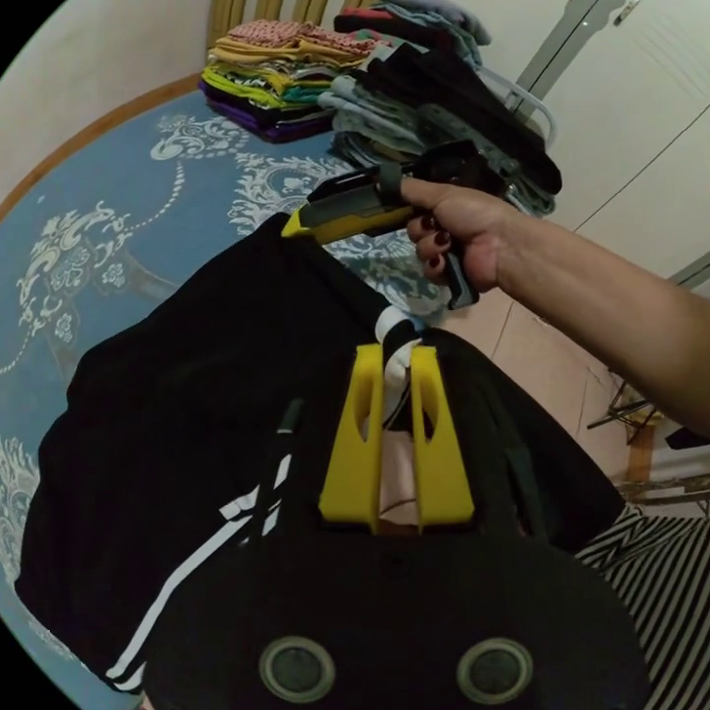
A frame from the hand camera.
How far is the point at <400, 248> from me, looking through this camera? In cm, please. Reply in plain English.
53.1 centimeters or so.
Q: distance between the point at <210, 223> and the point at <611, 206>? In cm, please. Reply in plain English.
Just about 180.1 centimeters.
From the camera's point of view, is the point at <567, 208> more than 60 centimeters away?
yep
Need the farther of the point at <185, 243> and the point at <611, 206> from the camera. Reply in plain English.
That would be the point at <611, 206>.
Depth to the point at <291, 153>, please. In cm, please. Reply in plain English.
59.1 centimeters.
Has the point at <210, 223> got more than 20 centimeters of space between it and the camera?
yep
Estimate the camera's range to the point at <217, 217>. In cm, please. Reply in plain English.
Its depth is about 48.0 centimeters.
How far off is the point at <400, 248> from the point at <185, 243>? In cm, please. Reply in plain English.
The distance is about 42.3 centimeters.
